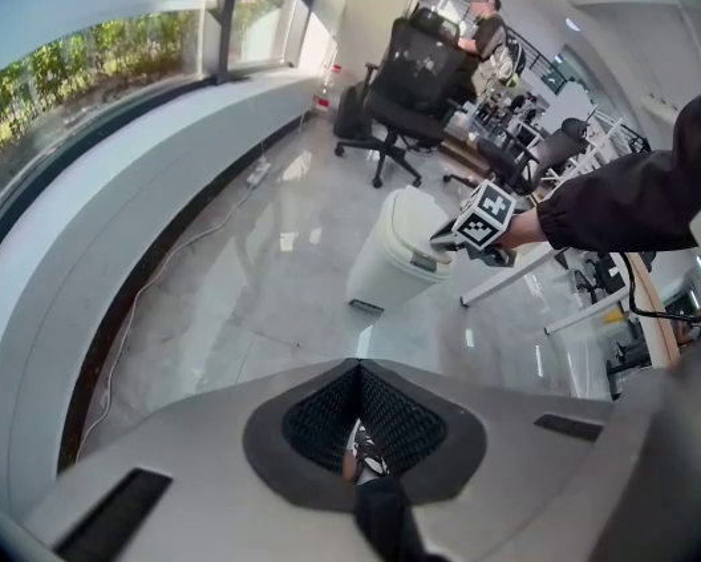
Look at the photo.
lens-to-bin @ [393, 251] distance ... 43.3 cm
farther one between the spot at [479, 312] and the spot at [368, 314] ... The spot at [479, 312]
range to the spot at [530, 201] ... 230.1 cm
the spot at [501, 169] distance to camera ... 110.9 cm
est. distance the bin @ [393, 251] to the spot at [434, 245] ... 10.1 cm
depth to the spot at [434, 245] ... 43.8 cm
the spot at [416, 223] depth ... 46.9 cm
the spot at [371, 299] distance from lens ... 64.8 cm
